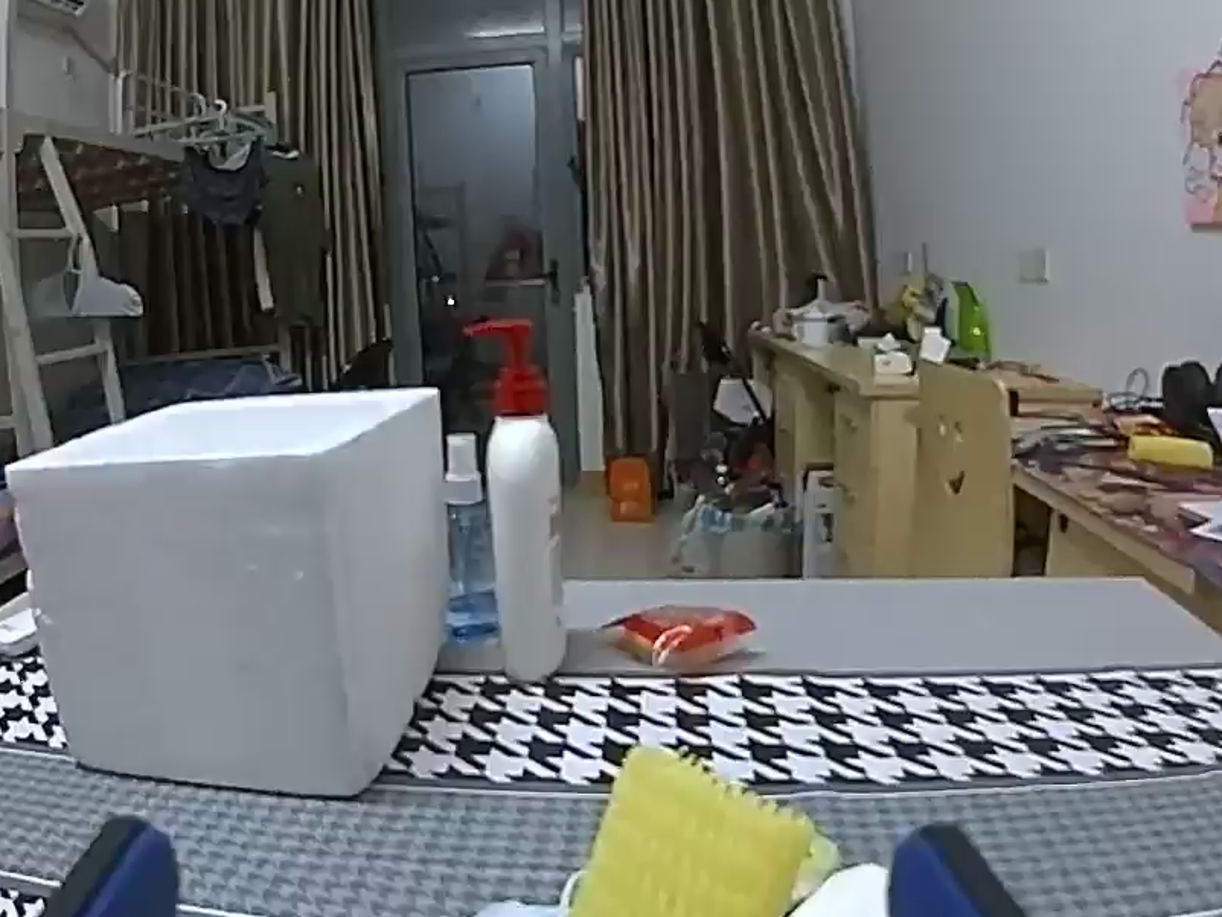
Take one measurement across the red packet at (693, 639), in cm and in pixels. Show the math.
Physical span ≈ 7.6 cm
Endpoints: (616, 639), (747, 639)
Apparent span = 747 - 616 = 131 px
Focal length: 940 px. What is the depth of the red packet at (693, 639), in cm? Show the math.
Distance from the camera = focal length · physical span / apparent span = 940 · 7.6 / 131 = 54.5 cm
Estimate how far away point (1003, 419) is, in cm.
103.9
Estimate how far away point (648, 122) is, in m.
3.520
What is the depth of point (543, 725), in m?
0.467
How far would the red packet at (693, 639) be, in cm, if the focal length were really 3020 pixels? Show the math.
Distance from the camera = focal length · physical span / apparent span = 3020 · 7.6 / 131 = 175.2 cm
